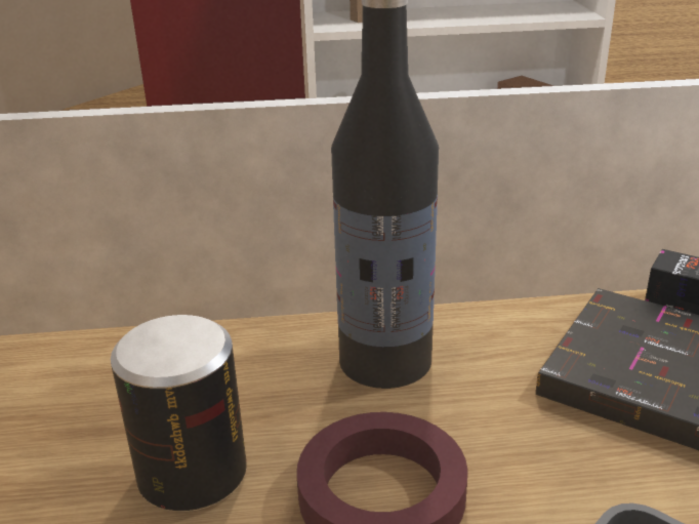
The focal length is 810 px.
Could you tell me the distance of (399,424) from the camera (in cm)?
56.3

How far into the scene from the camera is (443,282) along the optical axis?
0.97 m

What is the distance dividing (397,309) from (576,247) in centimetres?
44.1

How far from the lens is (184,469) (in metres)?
0.51

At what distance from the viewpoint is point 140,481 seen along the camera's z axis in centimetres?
52.7

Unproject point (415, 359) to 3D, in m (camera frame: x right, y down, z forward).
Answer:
(0.051, 0.076, 0.630)

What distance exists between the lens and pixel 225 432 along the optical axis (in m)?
0.51

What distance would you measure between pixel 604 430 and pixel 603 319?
0.12m

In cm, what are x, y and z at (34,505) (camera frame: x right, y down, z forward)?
(-20.8, 16.1, 53.9)

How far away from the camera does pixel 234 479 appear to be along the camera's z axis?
535 millimetres

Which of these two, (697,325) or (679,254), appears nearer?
(697,325)

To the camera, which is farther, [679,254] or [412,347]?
[679,254]

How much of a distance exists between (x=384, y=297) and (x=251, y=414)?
13.5 cm

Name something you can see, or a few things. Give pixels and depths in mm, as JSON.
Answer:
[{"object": "bottle", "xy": [384, 203], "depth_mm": 556}, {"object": "can", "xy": [180, 411], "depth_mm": 485}]

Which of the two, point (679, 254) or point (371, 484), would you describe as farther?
point (679, 254)

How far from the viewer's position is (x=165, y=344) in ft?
1.66

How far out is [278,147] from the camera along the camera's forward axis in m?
0.87

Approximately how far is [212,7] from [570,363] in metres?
1.68
